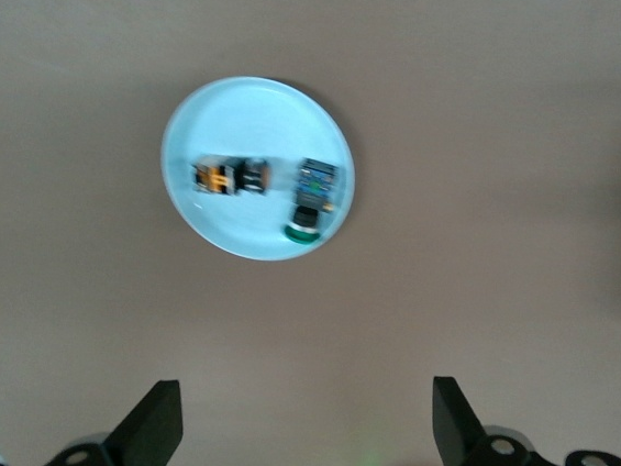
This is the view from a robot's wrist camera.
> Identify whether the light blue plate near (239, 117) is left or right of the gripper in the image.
Left
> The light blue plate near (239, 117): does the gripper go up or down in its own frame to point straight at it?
Up
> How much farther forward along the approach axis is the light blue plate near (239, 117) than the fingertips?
25.2 centimetres
